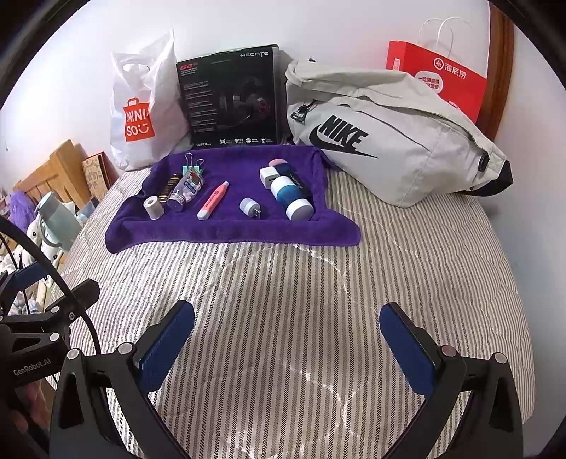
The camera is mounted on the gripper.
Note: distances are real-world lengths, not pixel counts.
What's the length of the vector from pixel (269, 103) to pixel (448, 113)?
33.8 cm
When you look at this photo, can you tell me which of the two, pixel (431, 107) or pixel (255, 399), is positioned farther away from the camera that took it?
Pixel (431, 107)
Could you tell me how far apart pixel (334, 213) and pixel (255, 399) really are?
23.3 cm
Pixel (334, 213): less than 39 cm from camera? (Y/N)
Y
Tell me the distance from the camera to pixel (448, 113).
19.5 cm
